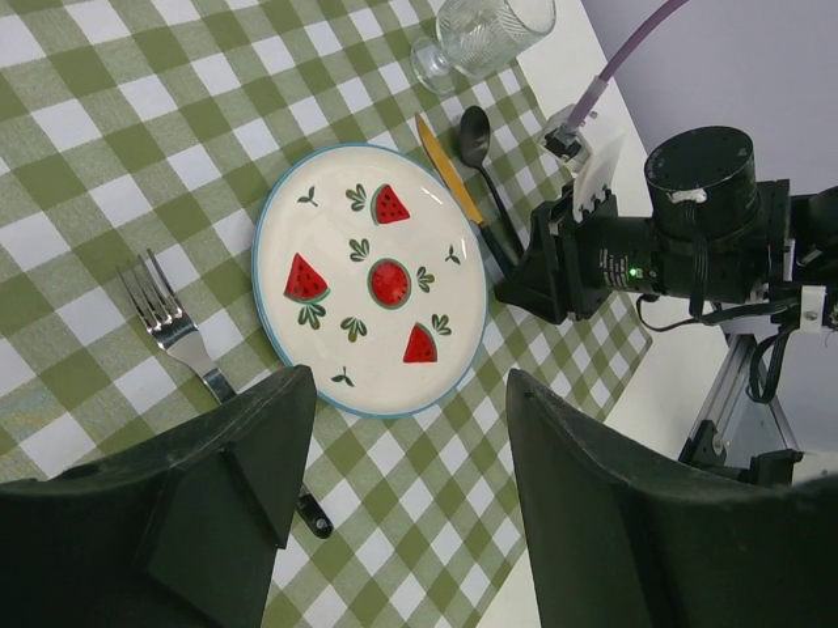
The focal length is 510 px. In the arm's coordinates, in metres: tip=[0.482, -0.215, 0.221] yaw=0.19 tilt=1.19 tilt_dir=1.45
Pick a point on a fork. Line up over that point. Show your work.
Fork: at (164, 317)
Going straight down, the gripper lands at: (210, 395)
Gap right in the image: about -0.031 m
Gap up in the image: about 0.045 m
Image right, in the arm's axes = (cos(yaw), sin(yaw)) = (cos(0.19), sin(0.19)) = (0.982, 0.189)
Image up, in the arm's axes = (-sin(yaw), cos(yaw)) = (-0.189, 0.982)
Move = gap right * image right + gap up * image up = -0.031 * (0.982, 0.189) + 0.045 * (-0.189, 0.982) = (-0.039, 0.038) m
Goal = tip + move = (0.482, -0.215) + (-0.039, 0.038) = (0.443, -0.177) m
Distance to move = sqrt((-0.039)^2 + 0.038^2) = 0.054 m
Already lined up (within 0.02 m)? 0.054 >= 0.02, so no
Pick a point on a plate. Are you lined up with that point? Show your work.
Plate: at (371, 275)
Going straight down, the gripper lands at: (210, 395)
Gap right in the image: about 0.108 m
Gap up in the image: about 0.094 m
Image right, in the arm's axes = (cos(yaw), sin(yaw)) = (cos(0.19), sin(0.19)) = (0.982, 0.189)
Image up, in the arm's axes = (-sin(yaw), cos(yaw)) = (-0.189, 0.982)
Move = gap right * image right + gap up * image up = 0.108 * (0.982, 0.189) + 0.094 * (-0.189, 0.982) = (0.088, 0.113) m
Goal = tip + move = (0.482, -0.215) + (0.088, 0.113) = (0.570, -0.102) m
Distance to move = sqrt(0.088^2 + 0.113^2) = 0.143 m
Lined up (within 0.02 m)? 0.143 >= 0.02, so no
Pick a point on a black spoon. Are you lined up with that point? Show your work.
Black spoon: at (475, 131)
Going straight down, the gripper lands at: (210, 395)
Gap right in the image: about 0.209 m
Gap up in the image: about 0.249 m
Image right, in the arm's axes = (cos(yaw), sin(yaw)) = (cos(0.19), sin(0.19)) = (0.982, 0.189)
Image up, in the arm's axes = (-sin(yaw), cos(yaw)) = (-0.189, 0.982)
Move = gap right * image right + gap up * image up = 0.209 * (0.982, 0.189) + 0.249 * (-0.189, 0.982) = (0.158, 0.284) m
Goal = tip + move = (0.482, -0.215) + (0.158, 0.284) = (0.640, 0.069) m
Distance to move = sqrt(0.158^2 + 0.284^2) = 0.325 m
Lined up (within 0.02 m)? 0.325 >= 0.02, so no
